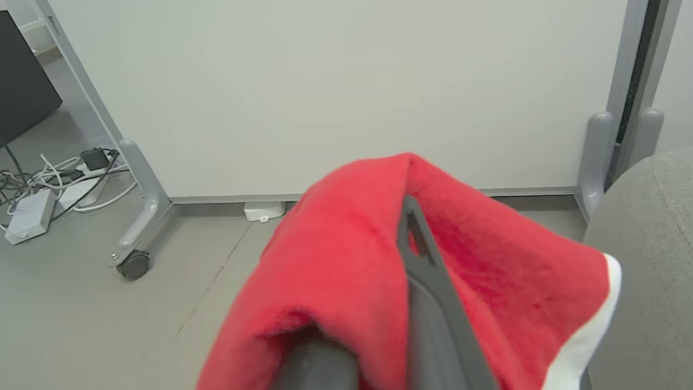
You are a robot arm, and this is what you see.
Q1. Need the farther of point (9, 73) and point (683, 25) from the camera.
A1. point (9, 73)

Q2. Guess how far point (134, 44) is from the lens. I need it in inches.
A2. 28.7 inches

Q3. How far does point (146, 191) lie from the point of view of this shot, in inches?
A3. 37.3 inches

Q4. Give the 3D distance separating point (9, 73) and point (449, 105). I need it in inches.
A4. 79.8 inches

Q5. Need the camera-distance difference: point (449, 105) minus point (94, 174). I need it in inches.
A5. -23.9 inches

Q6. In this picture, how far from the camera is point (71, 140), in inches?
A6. 65.9 inches

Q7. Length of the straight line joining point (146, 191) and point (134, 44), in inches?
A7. 13.9 inches

